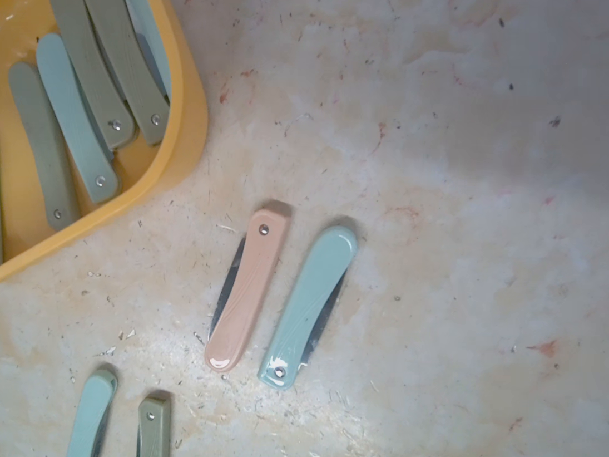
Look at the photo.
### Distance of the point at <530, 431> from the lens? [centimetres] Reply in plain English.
Measured from the camera, the point at <530, 431> is 21.5 centimetres away.

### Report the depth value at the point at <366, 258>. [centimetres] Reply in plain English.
The estimated depth of the point at <366, 258> from the camera is 21.6 centimetres.

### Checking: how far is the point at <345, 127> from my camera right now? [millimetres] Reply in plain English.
The point at <345, 127> lies at roughly 211 millimetres from the camera.

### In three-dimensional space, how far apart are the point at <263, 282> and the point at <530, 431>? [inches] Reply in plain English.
The straight-line distance between the point at <263, 282> and the point at <530, 431> is 6.2 inches.

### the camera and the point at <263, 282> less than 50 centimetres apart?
Yes

